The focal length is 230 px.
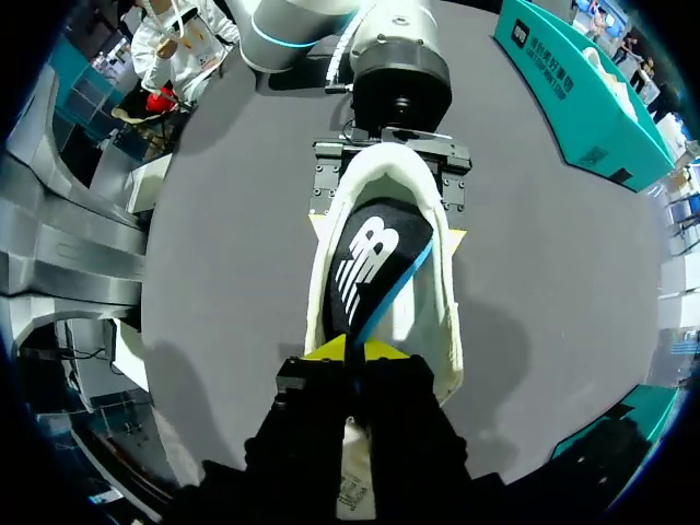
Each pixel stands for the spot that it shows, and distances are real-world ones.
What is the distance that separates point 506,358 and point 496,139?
25.1 centimetres

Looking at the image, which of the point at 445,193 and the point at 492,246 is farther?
the point at 492,246

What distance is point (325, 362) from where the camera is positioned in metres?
0.086

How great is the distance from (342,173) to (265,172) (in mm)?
114

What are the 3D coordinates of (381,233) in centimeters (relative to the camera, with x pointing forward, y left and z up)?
(12.0, -1.3, 1.0)

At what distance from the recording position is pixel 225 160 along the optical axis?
25.6cm

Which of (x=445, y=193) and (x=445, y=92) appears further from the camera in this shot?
(x=445, y=193)

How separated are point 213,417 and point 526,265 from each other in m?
0.401

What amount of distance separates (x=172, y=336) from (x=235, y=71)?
0.476 m

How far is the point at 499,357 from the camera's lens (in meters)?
0.179

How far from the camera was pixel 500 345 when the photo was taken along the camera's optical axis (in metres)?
0.181

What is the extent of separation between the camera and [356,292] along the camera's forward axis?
0.116 metres

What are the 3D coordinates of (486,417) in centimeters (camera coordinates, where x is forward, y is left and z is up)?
(16.6, -13.6, -17.2)

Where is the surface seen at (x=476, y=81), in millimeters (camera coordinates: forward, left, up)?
(245, -184, 260)

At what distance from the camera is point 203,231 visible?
0.784 ft

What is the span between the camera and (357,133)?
0.597 feet

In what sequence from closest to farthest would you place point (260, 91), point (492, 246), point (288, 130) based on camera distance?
point (492, 246) < point (288, 130) < point (260, 91)

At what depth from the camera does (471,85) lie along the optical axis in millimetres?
244

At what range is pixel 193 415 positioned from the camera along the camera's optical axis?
0.630 ft

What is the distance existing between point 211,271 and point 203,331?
72 mm

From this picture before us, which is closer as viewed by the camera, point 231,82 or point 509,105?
point 509,105

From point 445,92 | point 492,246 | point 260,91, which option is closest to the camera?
point 445,92

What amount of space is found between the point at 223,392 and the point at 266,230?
195 millimetres
